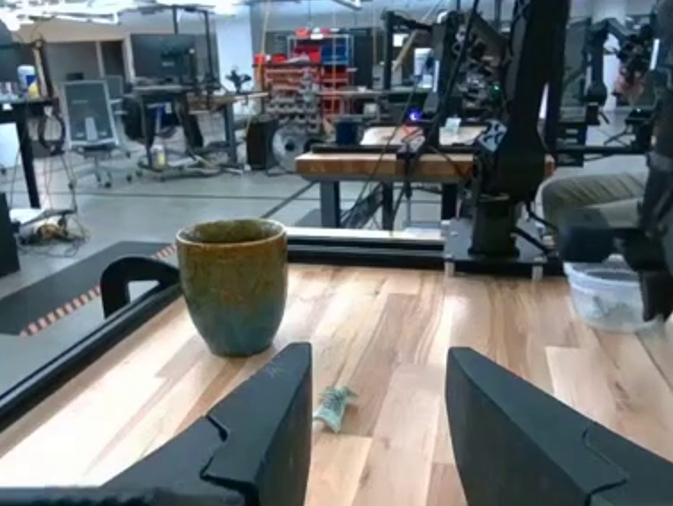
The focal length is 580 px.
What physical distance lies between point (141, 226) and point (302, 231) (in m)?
3.528

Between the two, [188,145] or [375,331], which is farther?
[188,145]

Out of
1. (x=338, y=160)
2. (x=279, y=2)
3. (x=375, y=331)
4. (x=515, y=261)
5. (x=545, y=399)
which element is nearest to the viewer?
(x=545, y=399)

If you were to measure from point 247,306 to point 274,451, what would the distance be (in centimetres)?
45.3

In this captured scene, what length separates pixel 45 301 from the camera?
10.413ft

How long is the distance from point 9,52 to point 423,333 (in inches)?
165.33

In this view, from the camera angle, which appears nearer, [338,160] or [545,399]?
[545,399]

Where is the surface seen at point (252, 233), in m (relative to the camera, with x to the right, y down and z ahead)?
(-0.082, -0.019, 0.564)

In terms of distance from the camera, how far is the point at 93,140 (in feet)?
16.229

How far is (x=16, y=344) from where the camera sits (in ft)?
8.719

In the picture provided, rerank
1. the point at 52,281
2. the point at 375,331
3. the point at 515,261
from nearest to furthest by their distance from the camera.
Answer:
the point at 375,331 → the point at 515,261 → the point at 52,281

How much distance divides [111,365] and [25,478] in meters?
0.161

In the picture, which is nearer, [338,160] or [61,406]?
[61,406]

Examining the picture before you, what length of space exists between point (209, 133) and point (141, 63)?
85.3cm

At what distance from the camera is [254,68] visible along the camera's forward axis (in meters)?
5.260

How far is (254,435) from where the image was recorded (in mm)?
71

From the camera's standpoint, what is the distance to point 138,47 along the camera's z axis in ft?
17.357

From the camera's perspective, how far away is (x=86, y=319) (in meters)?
2.905

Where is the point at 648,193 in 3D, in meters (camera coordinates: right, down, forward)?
(0.242, -0.045, 0.450)

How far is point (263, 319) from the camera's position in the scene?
53.2 cm

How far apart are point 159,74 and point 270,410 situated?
18.894 ft

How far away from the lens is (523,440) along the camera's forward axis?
6.9 centimetres

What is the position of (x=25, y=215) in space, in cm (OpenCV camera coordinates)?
(-224.1, -26.8, 415.2)
